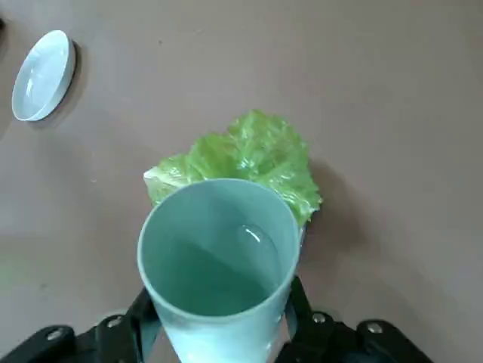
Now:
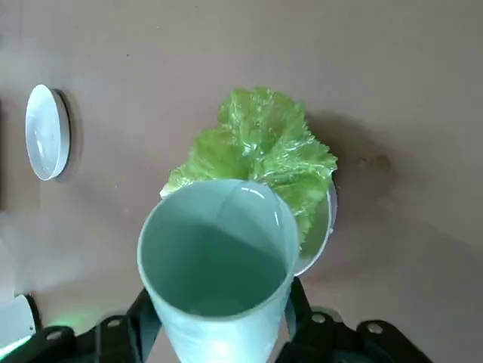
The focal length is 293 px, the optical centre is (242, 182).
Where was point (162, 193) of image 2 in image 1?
[147, 175]
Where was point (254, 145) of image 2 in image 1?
[252, 163]
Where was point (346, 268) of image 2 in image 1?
hidden
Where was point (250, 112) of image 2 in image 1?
[260, 134]
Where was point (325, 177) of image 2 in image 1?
[306, 213]
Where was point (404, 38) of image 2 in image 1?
[403, 128]
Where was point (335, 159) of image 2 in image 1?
[319, 200]
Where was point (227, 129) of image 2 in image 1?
[232, 141]
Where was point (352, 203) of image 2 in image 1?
[315, 247]
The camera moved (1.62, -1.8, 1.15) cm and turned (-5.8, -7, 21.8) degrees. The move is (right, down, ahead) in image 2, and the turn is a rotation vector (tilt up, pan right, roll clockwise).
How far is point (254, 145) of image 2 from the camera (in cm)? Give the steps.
Match in image 1: (252, 163)
Lens distortion: small
Without the rotation = (252, 163) rotated by (5.8, 7, -21.8) degrees = (274, 124)
Shift in y = 124 − 145 = -21 px
Pixels from centre = 124 − 182 = -58 px
Depth = (focal length × move down − pixels from centre × move ahead) ÷ shift = (293 × (-1.8) − (-58) × 1.15) ÷ (-21) = (-527.4 − (-66.7)) ÷ (-21) = -460.7 ÷ (-21) = 21.9 cm
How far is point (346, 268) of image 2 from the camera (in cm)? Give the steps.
Match in image 1: hidden, so can't triangulate
Depth by eye ≈ 24.3 cm
